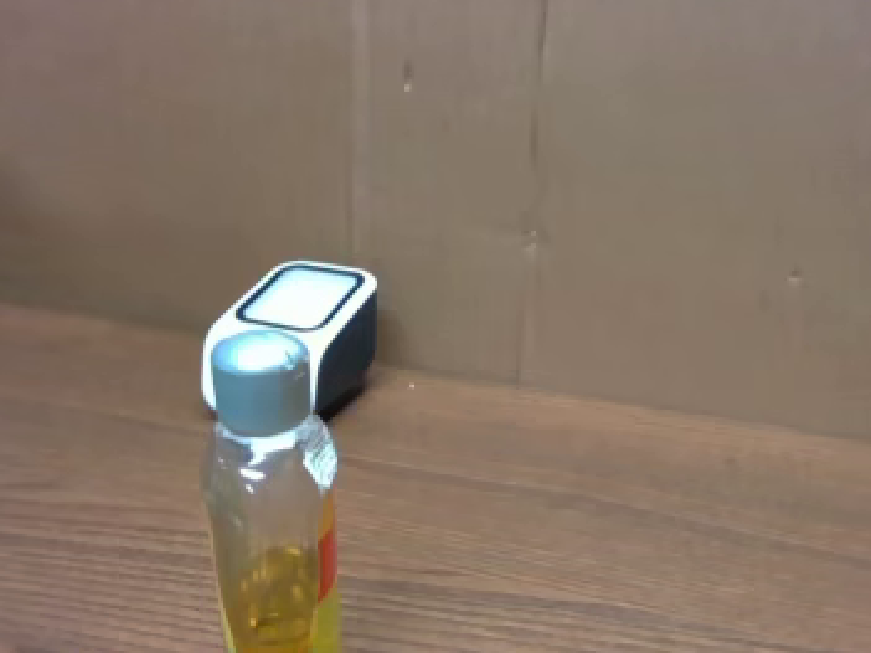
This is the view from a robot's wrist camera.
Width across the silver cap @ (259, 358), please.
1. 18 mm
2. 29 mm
2. 29 mm

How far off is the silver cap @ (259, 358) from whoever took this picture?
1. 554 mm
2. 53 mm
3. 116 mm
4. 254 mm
4. 254 mm

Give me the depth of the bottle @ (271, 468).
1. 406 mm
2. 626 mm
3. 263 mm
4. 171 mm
3. 263 mm

